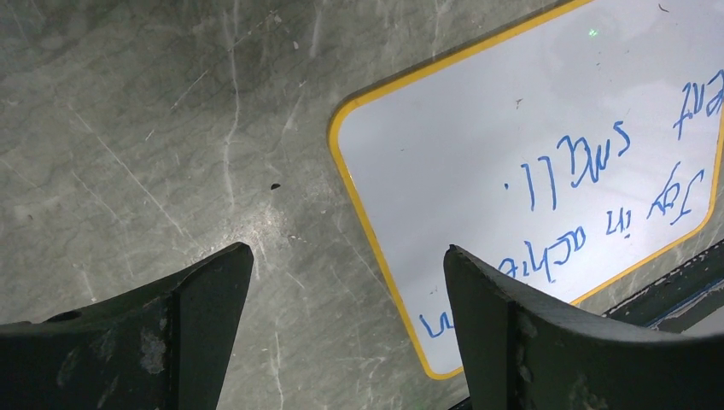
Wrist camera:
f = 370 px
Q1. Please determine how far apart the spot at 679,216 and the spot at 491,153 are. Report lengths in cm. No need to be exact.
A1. 26 cm.

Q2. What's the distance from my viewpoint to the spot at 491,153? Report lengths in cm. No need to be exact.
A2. 27 cm.

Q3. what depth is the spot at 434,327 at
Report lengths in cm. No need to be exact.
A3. 32 cm.

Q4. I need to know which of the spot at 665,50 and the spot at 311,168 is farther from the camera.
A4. The spot at 665,50.

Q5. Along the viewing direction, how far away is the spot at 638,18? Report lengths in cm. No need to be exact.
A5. 27 cm.

